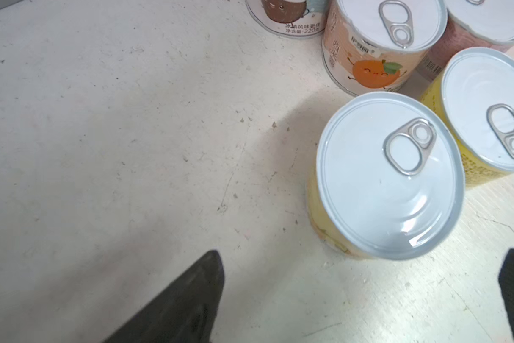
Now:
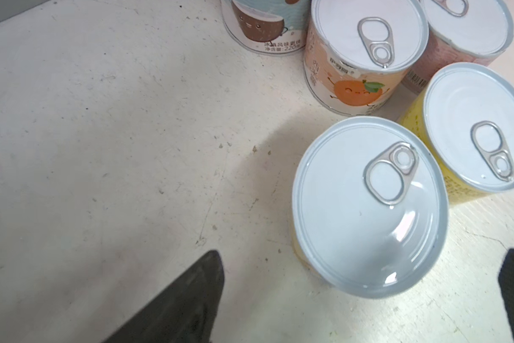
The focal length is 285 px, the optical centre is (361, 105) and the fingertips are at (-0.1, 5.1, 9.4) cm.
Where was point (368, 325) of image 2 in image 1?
[380, 298]
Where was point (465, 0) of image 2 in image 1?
out of view
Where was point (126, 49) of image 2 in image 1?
[154, 25]
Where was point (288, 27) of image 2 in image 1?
[309, 9]
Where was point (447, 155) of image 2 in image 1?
[464, 135]
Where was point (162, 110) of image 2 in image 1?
[187, 83]
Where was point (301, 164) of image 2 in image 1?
[324, 132]
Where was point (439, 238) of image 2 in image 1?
[455, 209]
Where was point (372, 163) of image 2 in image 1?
[392, 135]
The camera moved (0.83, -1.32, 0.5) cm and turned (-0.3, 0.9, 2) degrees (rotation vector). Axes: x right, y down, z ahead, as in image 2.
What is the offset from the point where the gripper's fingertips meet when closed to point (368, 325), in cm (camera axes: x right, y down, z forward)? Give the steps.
Match in image 1: (380, 298)
Lens distortion: small
With the camera's turn undone = (380, 298) rotated by (0.3, -0.9, -2) degrees = (382, 295)
Parallax in y = 295 - 325 = -30 px
Pixels from centre = 295 - 105 = 190 px
Depth = (focal length × move down - pixels from centre × move ahead) / parallax = (285 × (-1.32) - 190 × 0.5) / (-30) = (-376.2 - 95) / (-30) = -471.2 / (-30) = 15.7 cm
Right of the camera ≈ 0.3 cm
Down from the camera ≈ 11.4 cm
From the fingertips = (right, down, depth) - fingertips = (0.3, 11.4, 15.7) - (-0.1, 5.1, 9.4) = (0.4, 6.3, 6.3) cm
Between the fingers? no
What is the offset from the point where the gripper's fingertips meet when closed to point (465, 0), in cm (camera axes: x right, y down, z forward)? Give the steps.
Match in image 1: out of view, so can't triangulate
Depth by eye ≈ 20.8 cm
Right of the camera ≈ 7.6 cm
Down from the camera ≈ -7.2 cm
From the fingertips = (right, down, depth) - fingertips = (7.6, -7.2, 20.8) - (-0.1, 5.1, 9.4) = (7.7, -12.3, 11.4) cm
Between the fingers? no
